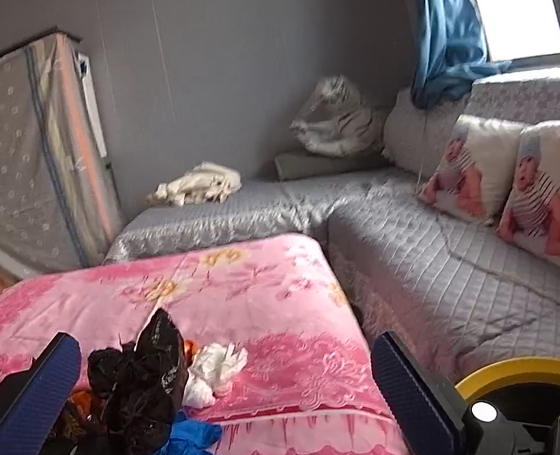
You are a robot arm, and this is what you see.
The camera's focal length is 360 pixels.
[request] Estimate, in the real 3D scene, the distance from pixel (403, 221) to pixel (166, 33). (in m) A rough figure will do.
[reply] The distance separating pixel (403, 221) and pixel (166, 33) is roughly 2.0 m.
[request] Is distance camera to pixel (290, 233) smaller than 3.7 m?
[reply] Yes.
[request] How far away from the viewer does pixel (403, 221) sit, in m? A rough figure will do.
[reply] The distance between the lens and pixel (403, 221) is 1.1 m.
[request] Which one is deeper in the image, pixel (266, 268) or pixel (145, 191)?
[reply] Comparing how far pixel (145, 191) and pixel (266, 268) are from the camera, the farther is pixel (145, 191).
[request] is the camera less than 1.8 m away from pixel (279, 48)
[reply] No.
